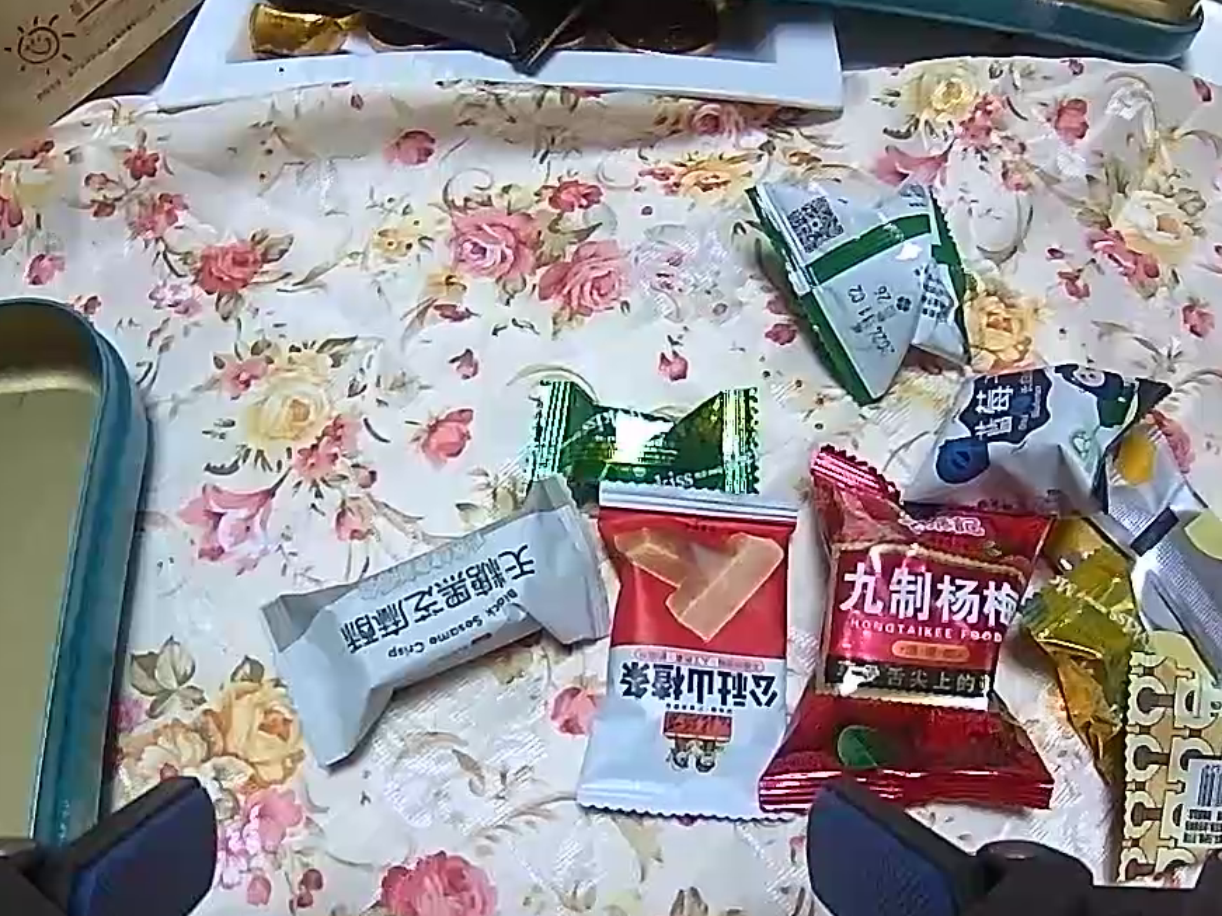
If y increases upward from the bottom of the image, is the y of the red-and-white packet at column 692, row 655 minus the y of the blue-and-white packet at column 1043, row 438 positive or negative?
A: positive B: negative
B
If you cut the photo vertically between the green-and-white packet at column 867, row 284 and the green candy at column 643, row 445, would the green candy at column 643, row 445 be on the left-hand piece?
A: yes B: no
A
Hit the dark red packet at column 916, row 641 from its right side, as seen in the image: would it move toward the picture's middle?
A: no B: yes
B
